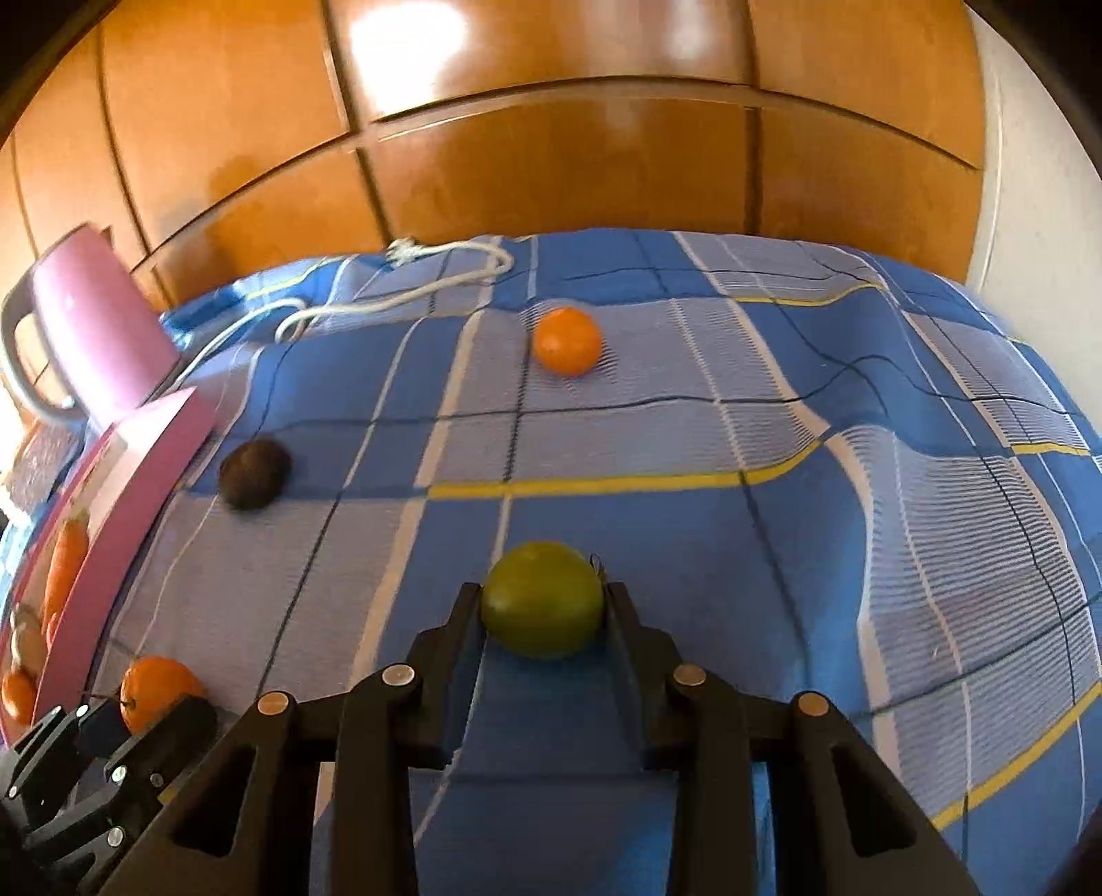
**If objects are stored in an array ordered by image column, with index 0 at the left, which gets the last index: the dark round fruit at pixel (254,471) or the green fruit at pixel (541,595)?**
the green fruit

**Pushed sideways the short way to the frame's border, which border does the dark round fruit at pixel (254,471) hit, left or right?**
left

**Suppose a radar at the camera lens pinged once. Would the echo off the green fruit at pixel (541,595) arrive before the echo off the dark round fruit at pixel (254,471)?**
yes

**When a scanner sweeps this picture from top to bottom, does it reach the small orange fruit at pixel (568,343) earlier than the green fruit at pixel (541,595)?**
yes

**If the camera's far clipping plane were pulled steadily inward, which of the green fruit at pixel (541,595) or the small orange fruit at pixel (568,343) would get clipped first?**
the small orange fruit

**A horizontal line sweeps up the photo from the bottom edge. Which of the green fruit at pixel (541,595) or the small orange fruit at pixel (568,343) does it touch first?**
the green fruit

